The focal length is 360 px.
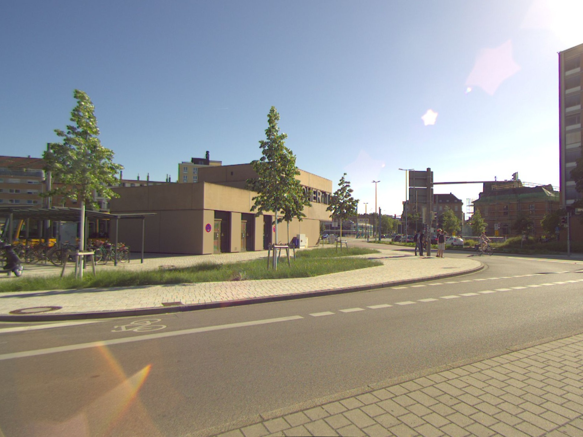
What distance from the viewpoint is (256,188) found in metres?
13.8

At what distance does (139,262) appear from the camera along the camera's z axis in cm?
1837

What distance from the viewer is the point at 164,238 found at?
25.1 m

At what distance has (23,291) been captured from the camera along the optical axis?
31.0 feet

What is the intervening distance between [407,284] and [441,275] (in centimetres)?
278

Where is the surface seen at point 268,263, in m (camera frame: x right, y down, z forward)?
(-0.91, 1.79, 14.81)

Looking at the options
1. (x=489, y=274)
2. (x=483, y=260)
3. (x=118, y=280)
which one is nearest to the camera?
(x=118, y=280)

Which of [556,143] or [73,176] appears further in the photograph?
[556,143]

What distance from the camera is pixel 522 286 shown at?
29.9 feet

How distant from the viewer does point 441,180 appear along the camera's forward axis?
25851mm

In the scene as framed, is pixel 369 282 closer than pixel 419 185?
Yes

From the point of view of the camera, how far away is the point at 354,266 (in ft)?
49.0

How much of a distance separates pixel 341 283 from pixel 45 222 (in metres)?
22.9

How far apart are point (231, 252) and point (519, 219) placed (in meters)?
44.6

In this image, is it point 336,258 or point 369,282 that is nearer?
point 369,282

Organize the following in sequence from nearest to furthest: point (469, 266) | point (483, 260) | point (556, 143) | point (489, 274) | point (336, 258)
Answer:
point (489, 274) → point (469, 266) → point (336, 258) → point (483, 260) → point (556, 143)

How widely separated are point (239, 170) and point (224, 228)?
358 inches

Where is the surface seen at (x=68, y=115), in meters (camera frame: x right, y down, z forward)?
(-6.87, -3.06, 11.67)

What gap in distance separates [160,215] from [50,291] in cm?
1646

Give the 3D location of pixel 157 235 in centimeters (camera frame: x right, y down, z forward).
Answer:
(-921, 116, 2549)

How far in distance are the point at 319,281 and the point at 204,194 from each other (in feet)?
50.7

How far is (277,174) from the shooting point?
535 inches

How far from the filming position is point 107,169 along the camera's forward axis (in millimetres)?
12578
